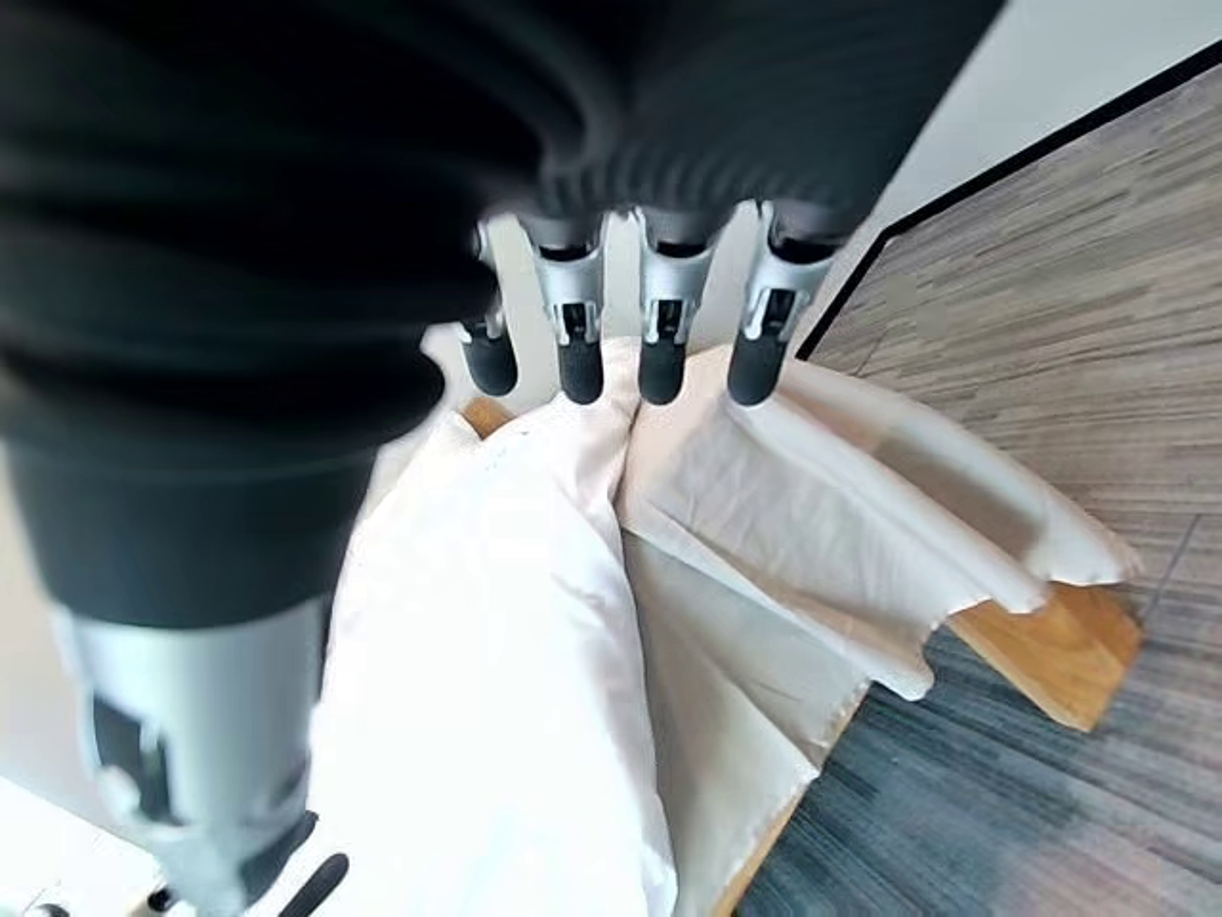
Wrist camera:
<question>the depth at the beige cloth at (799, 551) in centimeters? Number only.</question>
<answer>50.2</answer>
